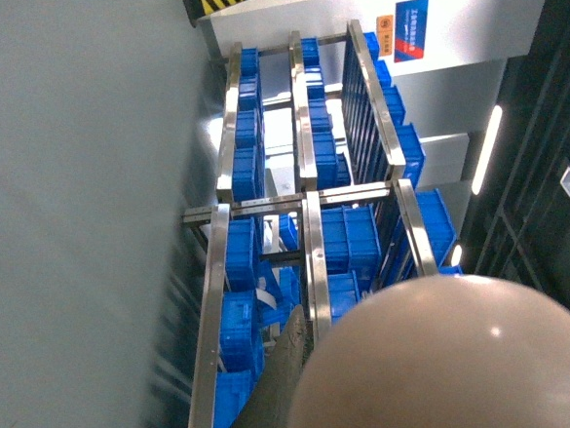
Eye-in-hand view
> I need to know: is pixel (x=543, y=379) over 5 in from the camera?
No
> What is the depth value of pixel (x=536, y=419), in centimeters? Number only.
6.0
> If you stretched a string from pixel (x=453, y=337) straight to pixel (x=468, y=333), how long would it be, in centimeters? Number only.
0.3
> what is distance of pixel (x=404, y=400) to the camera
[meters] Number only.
0.066
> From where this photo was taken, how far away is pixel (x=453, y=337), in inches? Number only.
2.8
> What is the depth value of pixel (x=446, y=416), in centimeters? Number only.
6.2
